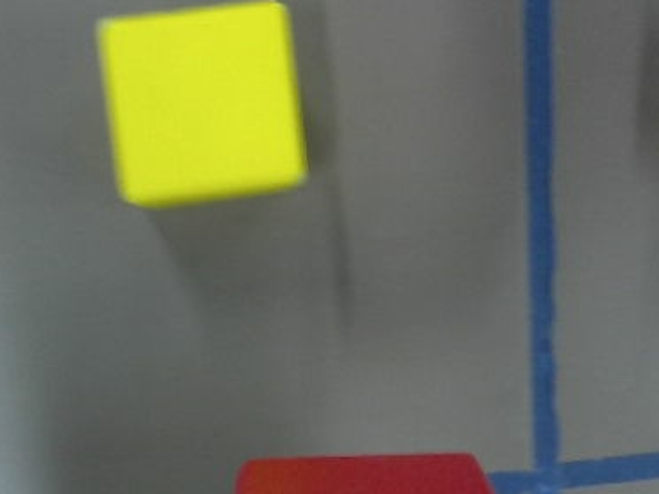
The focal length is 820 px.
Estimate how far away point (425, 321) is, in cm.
28.3
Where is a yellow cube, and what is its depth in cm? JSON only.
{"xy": [201, 82], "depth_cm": 21.8}
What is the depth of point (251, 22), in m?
0.218
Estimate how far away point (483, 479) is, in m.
0.157
